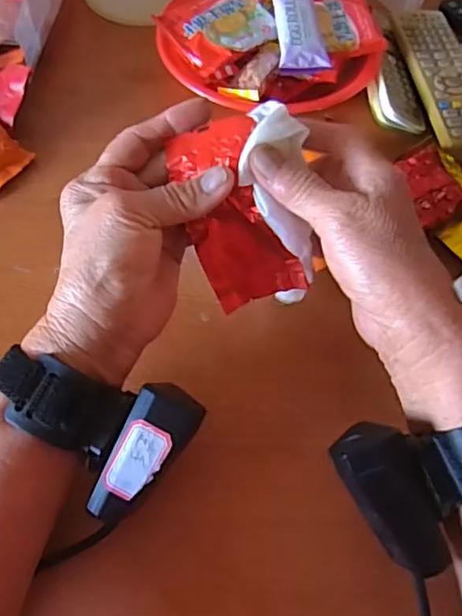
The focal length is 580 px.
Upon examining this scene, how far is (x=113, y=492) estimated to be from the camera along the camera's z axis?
292 mm

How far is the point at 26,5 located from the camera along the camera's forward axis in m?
0.44

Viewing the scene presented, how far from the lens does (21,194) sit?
437mm

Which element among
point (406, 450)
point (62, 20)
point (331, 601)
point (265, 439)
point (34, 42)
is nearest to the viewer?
point (406, 450)

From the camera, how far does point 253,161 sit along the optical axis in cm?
30.0

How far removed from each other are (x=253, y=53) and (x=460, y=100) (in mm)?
171

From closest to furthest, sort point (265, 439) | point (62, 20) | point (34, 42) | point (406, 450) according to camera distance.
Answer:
point (406, 450) < point (265, 439) < point (34, 42) < point (62, 20)

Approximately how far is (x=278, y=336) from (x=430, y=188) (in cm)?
15.3

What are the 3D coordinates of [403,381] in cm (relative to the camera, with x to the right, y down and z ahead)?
(8.8, 3.7, 30.1)

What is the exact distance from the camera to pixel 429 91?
461mm

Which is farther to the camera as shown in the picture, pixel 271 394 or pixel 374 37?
pixel 374 37

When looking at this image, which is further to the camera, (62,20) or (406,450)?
(62,20)

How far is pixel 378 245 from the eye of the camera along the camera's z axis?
0.28m

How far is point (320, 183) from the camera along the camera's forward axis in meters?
0.30

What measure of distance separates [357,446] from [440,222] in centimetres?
20.4

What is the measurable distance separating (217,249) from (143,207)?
0.06 m

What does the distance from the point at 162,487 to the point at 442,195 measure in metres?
0.27

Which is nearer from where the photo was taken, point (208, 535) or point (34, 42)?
point (208, 535)

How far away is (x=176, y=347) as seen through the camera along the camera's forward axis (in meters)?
0.38

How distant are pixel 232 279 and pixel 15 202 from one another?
19.6 centimetres

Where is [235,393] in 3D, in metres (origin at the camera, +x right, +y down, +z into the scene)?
(0.003, 0.054, 0.373)

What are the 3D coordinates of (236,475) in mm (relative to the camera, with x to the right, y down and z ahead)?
(3, 99, 355)

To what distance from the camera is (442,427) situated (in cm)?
28.3
